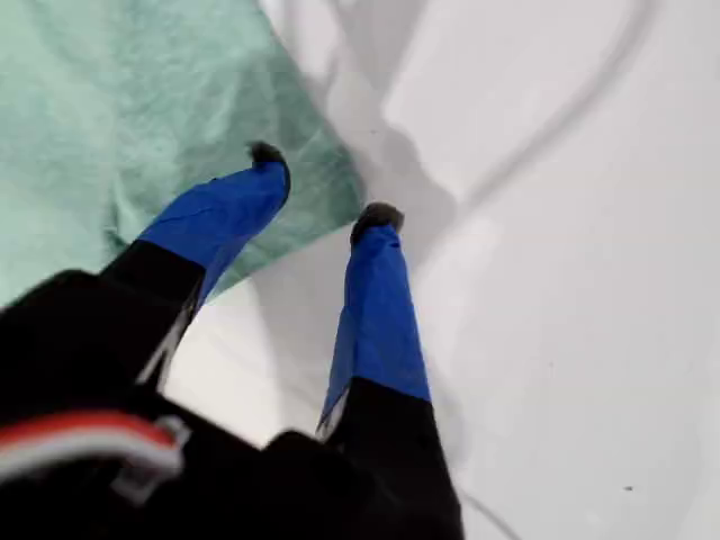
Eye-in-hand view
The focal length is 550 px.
3D dist the spot at (603, 45) to the spot at (717, 117): 4 centimetres
deeper object, the spot at (717, 117) vs the spot at (626, 276): the spot at (626, 276)
the spot at (603, 45) depth value: 16 centimetres
camera-to-spot at (358, 145) distance: 20 centimetres
